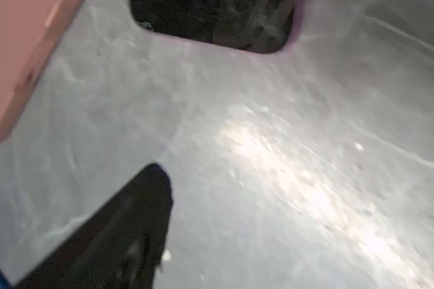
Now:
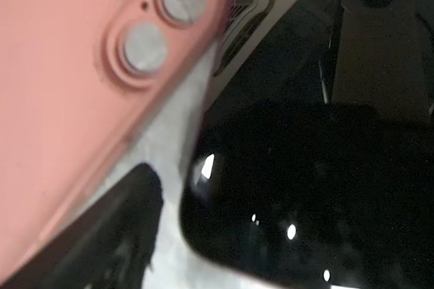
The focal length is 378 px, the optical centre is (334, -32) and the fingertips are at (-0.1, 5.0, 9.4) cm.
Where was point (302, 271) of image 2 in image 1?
[203, 27]
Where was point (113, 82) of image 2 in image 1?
out of view
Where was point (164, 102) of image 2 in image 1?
out of view
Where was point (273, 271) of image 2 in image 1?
[187, 31]
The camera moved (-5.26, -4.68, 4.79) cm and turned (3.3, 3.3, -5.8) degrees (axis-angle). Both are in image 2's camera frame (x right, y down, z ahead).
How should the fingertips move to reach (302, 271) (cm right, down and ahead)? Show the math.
Match in image 1: (203, 27)
Lens distortion: small
Corrected for the turn = (203, 27) rotated by (-3.3, -3.3, 5.8) degrees = (170, 36)
Parallax in y = 36 - 271 = -235 px
Pixels from centre = 36 - (-32) = 68 px
Depth = (focal length × move down - pixels from centre × move ahead) / parallax = (378 × (-4.68) - 68 × 4.79) / (-235) = (-1769.04 - 325.72) / (-235) = -2094.76 / (-235) = 8.9 cm
Right of the camera ≈ -0.8 cm
Down from the camera ≈ 6.8 cm
From the fingertips = (right, down, depth) - fingertips = (-0.8, 6.8, 8.9) - (-0.1, 5.0, 9.4) = (-0.7, 1.8, -0.5) cm
Would closing now pinch that exact spot? maybe
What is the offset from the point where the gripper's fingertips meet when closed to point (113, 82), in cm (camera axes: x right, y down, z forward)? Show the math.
Match in image 1: out of view, so can't triangulate
Estimated depth ≈ 10.8 cm
Right of the camera ≈ -6.4 cm
Down from the camera ≈ 3.1 cm
From the fingertips = (right, down, depth) - fingertips = (-6.4, 3.1, 10.8) - (-0.1, 5.0, 9.4) = (-6.3, -1.9, 1.4) cm
Would closing now pinch that exact spot? no
